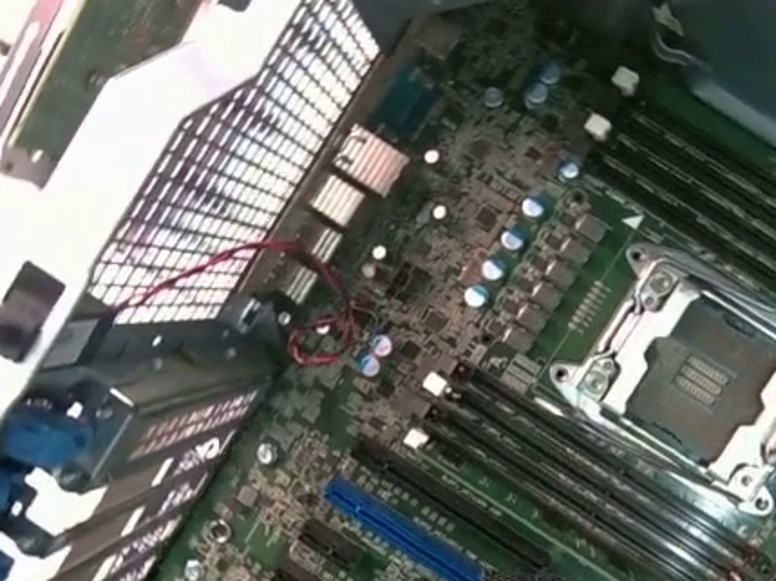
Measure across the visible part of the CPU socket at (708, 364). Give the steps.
Physical size ≈ 7.6 cm
Endpoints: (651, 460), (750, 296)
Size in the image = √((750 − 651)² + (460 − 296)²) = 192 px
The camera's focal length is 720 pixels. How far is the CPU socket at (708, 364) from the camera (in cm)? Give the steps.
Depth = focal length × physical size ÷ size in the image = 720 × 7.6 ÷ 192 = 28.5 cm
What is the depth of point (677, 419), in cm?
28.3
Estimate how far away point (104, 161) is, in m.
0.139
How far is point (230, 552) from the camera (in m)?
0.298
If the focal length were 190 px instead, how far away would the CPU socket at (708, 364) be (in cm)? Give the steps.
Depth = focal length × physical size ÷ size in the image = 190 × 7.6 ÷ 192 = 7.5 cm
